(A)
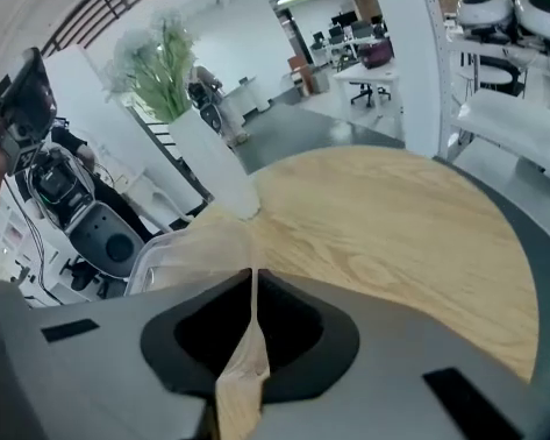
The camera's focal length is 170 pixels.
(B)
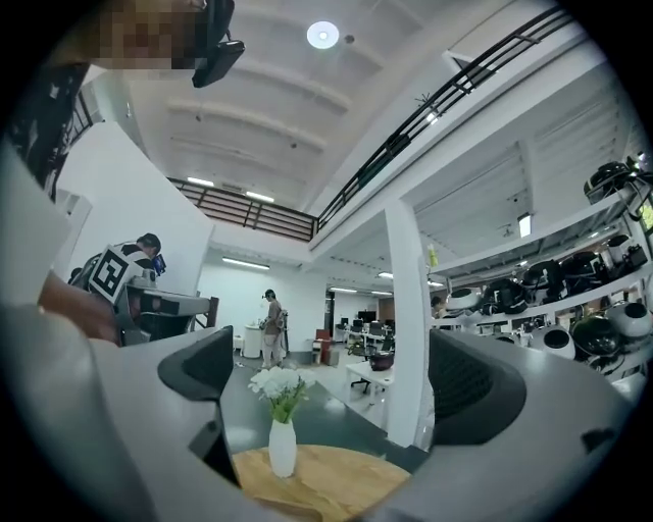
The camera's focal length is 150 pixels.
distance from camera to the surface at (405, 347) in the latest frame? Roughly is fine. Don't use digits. one hundred eleven centimetres
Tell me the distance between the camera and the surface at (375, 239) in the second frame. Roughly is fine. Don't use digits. two hundred eighty-two centimetres
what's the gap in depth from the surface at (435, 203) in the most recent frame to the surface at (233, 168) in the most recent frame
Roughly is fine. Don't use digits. three hundred twenty-three centimetres
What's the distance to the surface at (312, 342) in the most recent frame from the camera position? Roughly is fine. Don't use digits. four hundred sixteen centimetres
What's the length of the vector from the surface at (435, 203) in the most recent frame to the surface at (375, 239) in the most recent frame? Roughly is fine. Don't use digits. one hundred twenty-five centimetres
